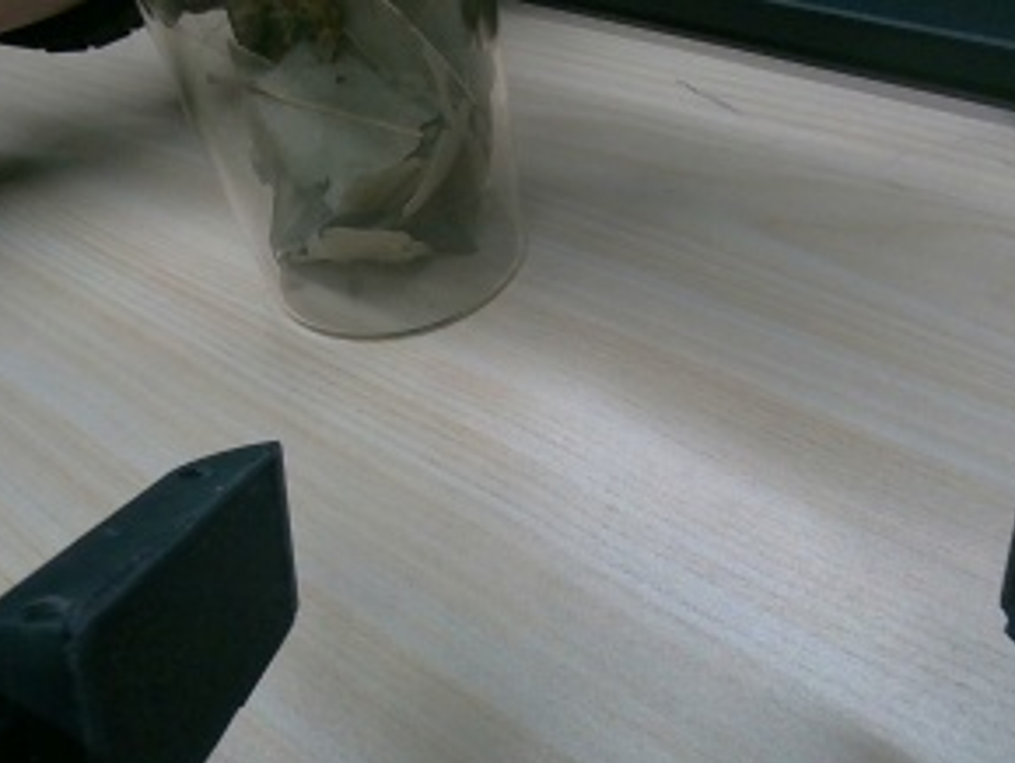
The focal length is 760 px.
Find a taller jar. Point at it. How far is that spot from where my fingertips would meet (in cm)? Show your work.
Where the fingertips would meet: pixel (636, 463), depth ≈ 11.2 cm
Taller jar: pixel (344, 92), depth ≈ 13.7 cm
Ahead = object depth - fingertip depth = 13.7 - 11.2 = 2.5 cm
Right of the fingertips ≈ -5.1 cm
Down from the fingertips ≈ -6.6 cm
Straight-line distance = sqrt(ahead^2 + right^2 + down^2) = sqrt(2.5^2 + (-5.1)^2 + (-6.6)^2) = 8.7 cm
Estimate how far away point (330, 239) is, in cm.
15.8
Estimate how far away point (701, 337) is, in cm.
16.9
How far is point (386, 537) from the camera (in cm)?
14.0
